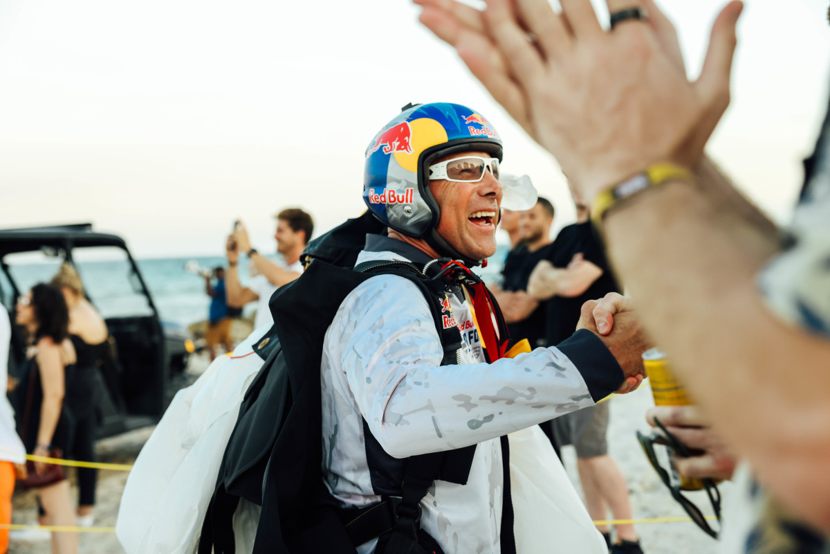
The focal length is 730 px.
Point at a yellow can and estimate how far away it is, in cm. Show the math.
Location: (667, 398)
Opposite edges: (654, 348), (690, 489)
Size in pixels = sqrt((690 - 654)^2 + (489 - 348)^2) = 146 px
Real size ≈ 15.2 cm
Distance from the camera = focal length * real size / size in pixels = 730 * 15.2 / 146 = 76.0 cm
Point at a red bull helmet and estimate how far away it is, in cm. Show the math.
Location: (413, 163)
Opposite edges: (382, 221), (458, 104)
Size in pixels = sqrt((458 - 382)^2 + (221 - 104)^2) = 140 px
Real size ≈ 24.6 cm
Distance from the camera = focal length * real size / size in pixels = 730 * 24.6 / 140 = 128.3 cm
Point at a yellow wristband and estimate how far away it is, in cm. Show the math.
Location: (635, 188)
Opposite edges: (591, 211), (679, 165)
Size in pixels = sqrt((679 - 591)^2 + (211 - 165)^2) = 99 px
Real size ≈ 7.2 cm
Distance from the camera = focal length * real size / size in pixels = 730 * 7.2 / 99 = 53.1 cm
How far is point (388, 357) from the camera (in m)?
0.955
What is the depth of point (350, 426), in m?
1.143
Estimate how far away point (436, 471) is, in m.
1.073
